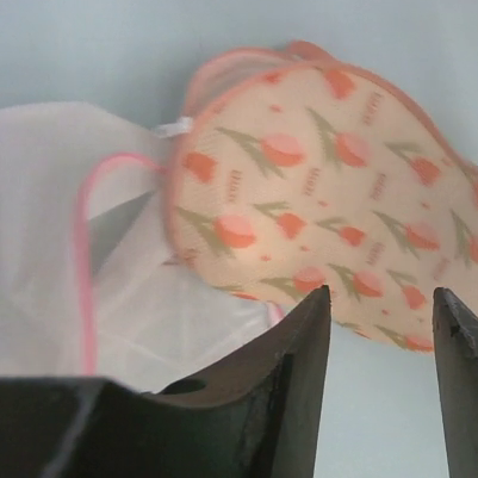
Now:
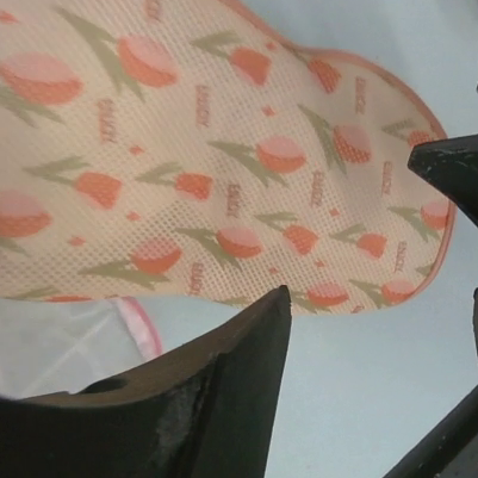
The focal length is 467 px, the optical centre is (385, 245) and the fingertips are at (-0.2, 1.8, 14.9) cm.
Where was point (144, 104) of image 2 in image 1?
[339, 175]
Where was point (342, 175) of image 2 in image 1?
[464, 269]
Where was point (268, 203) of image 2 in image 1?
[400, 264]
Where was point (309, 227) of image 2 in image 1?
[423, 292]
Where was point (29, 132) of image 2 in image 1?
[262, 181]
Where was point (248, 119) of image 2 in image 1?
[407, 205]
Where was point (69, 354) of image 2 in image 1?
[228, 339]
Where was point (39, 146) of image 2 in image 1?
[266, 191]
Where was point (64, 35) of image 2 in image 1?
[306, 124]
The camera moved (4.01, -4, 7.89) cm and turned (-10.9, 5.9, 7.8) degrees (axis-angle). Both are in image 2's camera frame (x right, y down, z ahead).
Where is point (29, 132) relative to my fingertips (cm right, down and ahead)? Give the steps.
In image 1: (262, 181)
Lens distortion: small
Corrected for the turn = (262, 181) rotated by (10.9, -5.9, -7.8) degrees = (188, 106)
Shift in x = 188 - 29 = 159 px
Pixels from centre = 188 - 385 = -197 px
Depth = (focal length * move right - pixels from centre * move ahead) / shift = (467 * 4.01 - (-197) * 7.89) / 159 = (1872.67 - (-1554.33)) / 159 = 3427 / 159 = 21.6 cm
Right of the camera ≈ -16.7 cm
Down from the camera ≈ -5.3 cm
Offset = (right, down, depth) - fingertips = (-16.7, -5.3, 21.6) - (-0.2, 1.8, 14.9) = (-16.5, -7.1, 6.7) cm
Would the fingertips close on that exact spot? no
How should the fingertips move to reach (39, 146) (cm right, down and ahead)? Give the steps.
In image 1: (266, 191)
Lens distortion: small
Corrected for the turn = (266, 191) rotated by (10.9, -5.9, -7.8) degrees = (194, 116)
Shift in x = 194 - 39 = 155 px
Pixels from centre = 194 - 385 = -191 px
Depth = (focal length * move right - pixels from centre * move ahead) / shift = (467 * 4.01 - (-191) * 7.89) / 155 = (1872.67 - (-1506.99)) / 155 = 3379.66 / 155 = 21.8 cm
Right of the camera ≈ -16.4 cm
Down from the camera ≈ -4.7 cm
Offset = (right, down, depth) - fingertips = (-16.4, -4.7, 21.8) - (-0.2, 1.8, 14.9) = (-16.2, -6.5, 6.9) cm
Would the fingertips close on that exact spot? no
